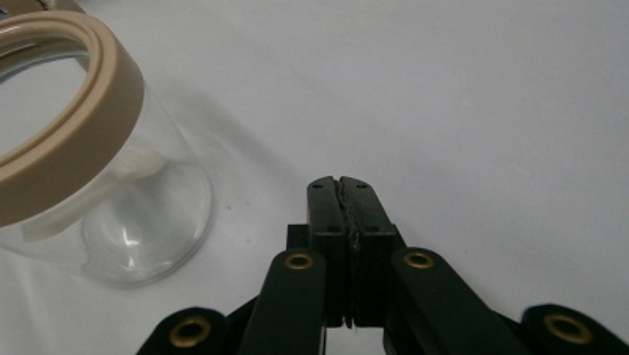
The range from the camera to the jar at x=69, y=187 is 9.8 centimeters.
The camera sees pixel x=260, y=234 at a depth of 16.9 centimeters.
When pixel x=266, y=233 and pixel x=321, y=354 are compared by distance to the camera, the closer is pixel x=321, y=354.
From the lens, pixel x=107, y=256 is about 16.2 centimeters away.
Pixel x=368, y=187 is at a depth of 9.8 centimeters.
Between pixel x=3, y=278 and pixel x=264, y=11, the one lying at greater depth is pixel x=264, y=11.
